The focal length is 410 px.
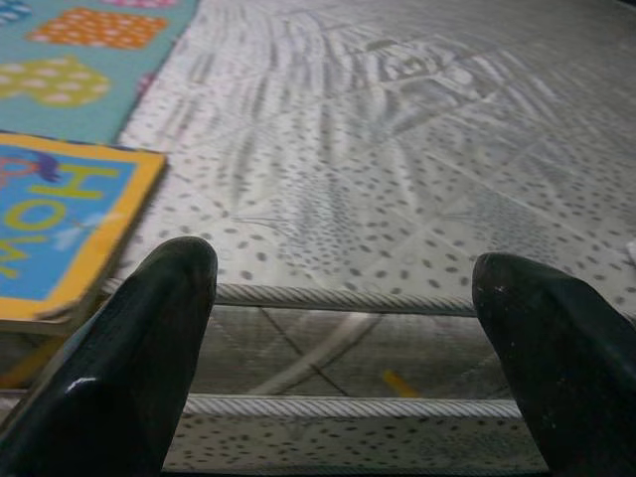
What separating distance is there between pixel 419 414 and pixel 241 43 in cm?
51.2

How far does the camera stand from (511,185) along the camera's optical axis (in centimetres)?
36.9

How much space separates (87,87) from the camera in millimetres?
395

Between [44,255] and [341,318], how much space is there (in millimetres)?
170

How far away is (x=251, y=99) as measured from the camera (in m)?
0.427

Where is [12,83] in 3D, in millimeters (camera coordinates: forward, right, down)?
(380, -294, -148)

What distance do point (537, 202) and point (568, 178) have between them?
0.070 meters

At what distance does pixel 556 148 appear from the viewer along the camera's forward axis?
1.438ft

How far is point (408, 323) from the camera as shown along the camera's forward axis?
246 millimetres

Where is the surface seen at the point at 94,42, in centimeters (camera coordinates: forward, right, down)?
(48.1, -27.4, -23.7)

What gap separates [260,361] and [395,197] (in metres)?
0.169

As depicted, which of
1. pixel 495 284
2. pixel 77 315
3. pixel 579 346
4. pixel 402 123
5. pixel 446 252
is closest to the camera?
pixel 579 346

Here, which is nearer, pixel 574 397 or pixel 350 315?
pixel 574 397

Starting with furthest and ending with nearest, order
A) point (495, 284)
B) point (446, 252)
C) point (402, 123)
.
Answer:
point (402, 123) > point (446, 252) > point (495, 284)

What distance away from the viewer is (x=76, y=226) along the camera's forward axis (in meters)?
0.243

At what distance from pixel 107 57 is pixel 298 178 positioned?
300 millimetres

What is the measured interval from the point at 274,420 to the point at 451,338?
131 mm

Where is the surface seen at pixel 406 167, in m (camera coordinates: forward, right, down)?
(0.365, 0.076, -0.065)

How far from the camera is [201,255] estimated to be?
0.089 meters

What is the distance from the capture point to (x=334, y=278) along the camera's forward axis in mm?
257

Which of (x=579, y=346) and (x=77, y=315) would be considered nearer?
(x=579, y=346)

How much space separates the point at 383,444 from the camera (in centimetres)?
30.5

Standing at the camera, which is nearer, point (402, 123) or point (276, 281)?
point (276, 281)
